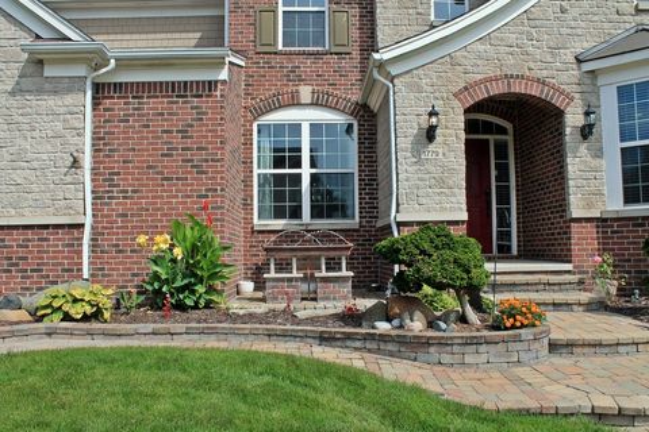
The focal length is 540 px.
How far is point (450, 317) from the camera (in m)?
6.299
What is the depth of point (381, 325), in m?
6.061
